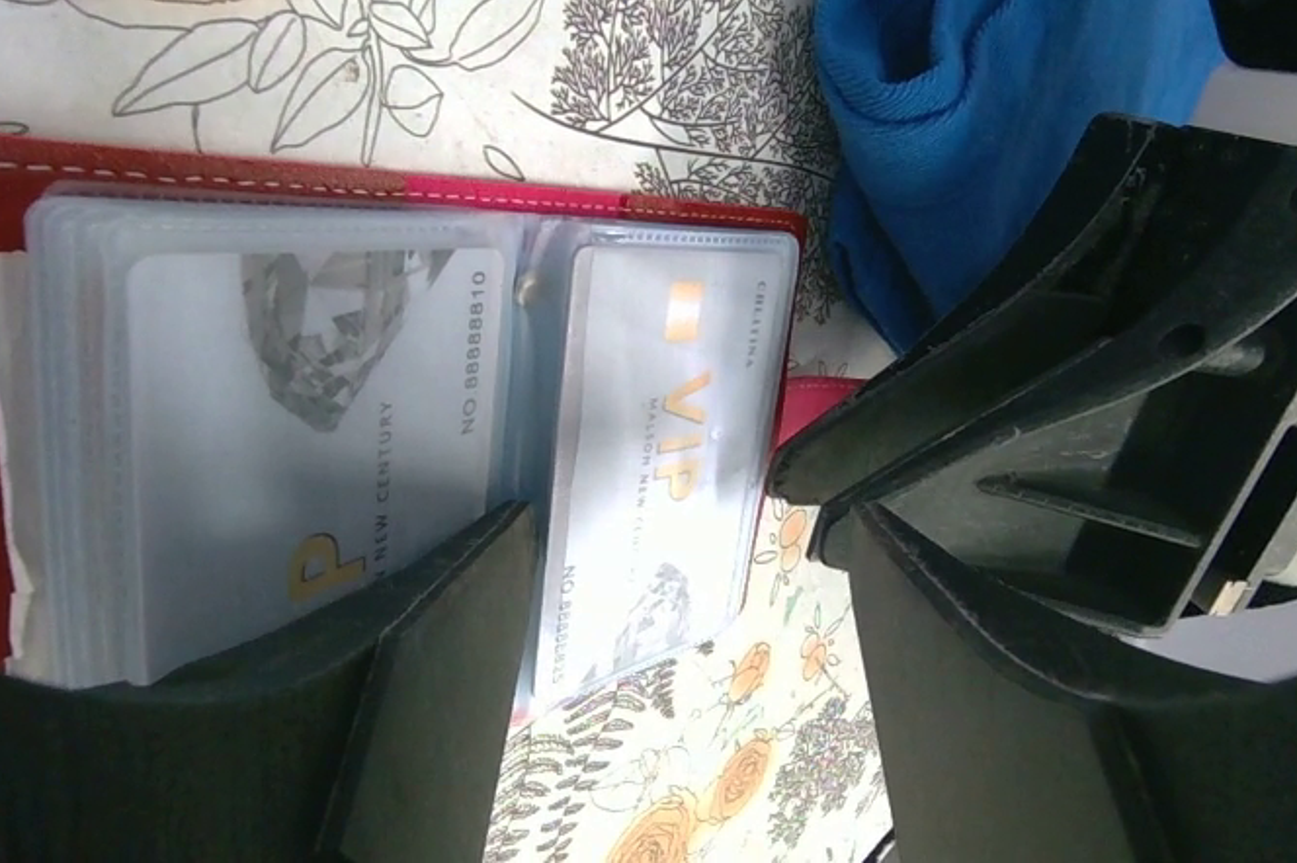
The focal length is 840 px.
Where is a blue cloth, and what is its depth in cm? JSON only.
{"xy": [1003, 32], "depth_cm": 18.6}
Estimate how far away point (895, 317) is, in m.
0.224
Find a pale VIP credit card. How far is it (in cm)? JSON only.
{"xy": [319, 373], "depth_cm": 10.7}
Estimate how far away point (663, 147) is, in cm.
15.9
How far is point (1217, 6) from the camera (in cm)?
18.8
